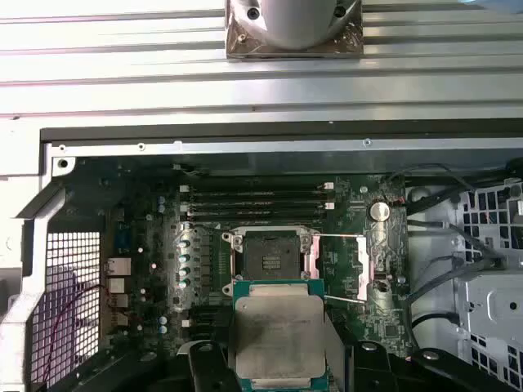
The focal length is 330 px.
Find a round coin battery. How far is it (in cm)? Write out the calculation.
Position in the image: (377, 210)
Edge pixels: (369, 211), (390, 211)
Size in the image = 390 - 369 = 21 px
Actual size ≈ 2.2 cm
Distance from the camera = focal length · actual size / size in the image = 330 · 2.2 / 21 = 34.6 cm
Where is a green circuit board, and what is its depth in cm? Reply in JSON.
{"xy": [156, 244], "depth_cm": 34.3}
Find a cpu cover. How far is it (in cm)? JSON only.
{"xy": [366, 265], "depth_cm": 28.9}
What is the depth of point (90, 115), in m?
0.379
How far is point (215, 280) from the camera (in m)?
0.338
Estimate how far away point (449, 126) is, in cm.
19.5
